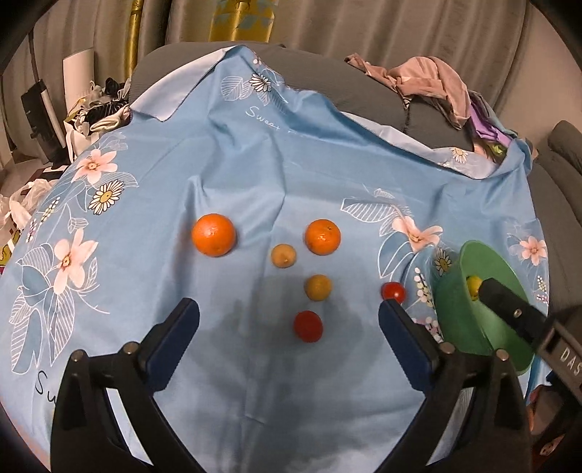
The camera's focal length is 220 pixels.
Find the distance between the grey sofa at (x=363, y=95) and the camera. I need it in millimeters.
458 mm.
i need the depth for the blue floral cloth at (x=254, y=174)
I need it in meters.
0.291 m.
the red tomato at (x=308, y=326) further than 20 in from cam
No.
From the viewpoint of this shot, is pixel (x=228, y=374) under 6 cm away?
No.
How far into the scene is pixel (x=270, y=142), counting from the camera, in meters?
0.328 m.
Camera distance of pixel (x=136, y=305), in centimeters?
17.2 cm.
